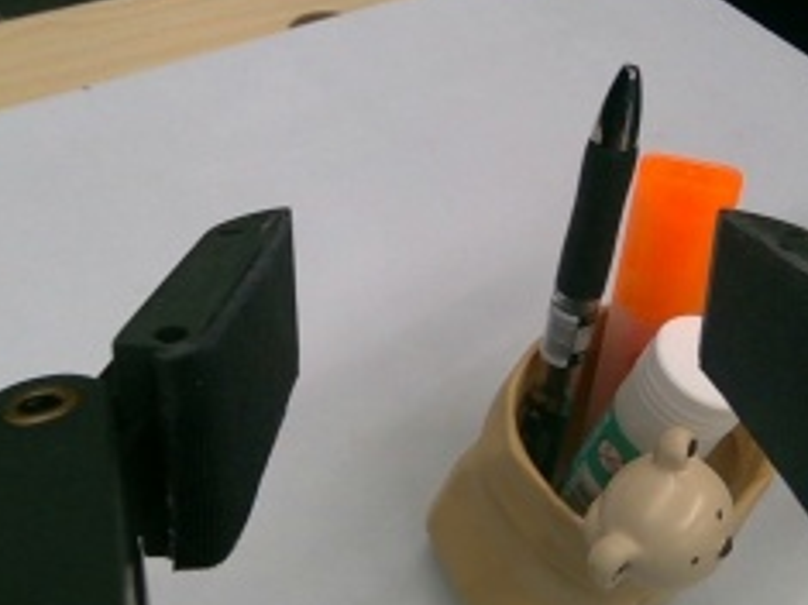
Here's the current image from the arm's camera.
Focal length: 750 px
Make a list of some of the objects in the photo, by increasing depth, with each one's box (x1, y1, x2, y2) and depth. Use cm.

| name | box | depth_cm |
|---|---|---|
| black pen | [519, 65, 643, 478] | 15.6 |
| white bottle | [560, 316, 736, 512] | 16.1 |
| orange plastic object | [581, 155, 743, 437] | 18.4 |

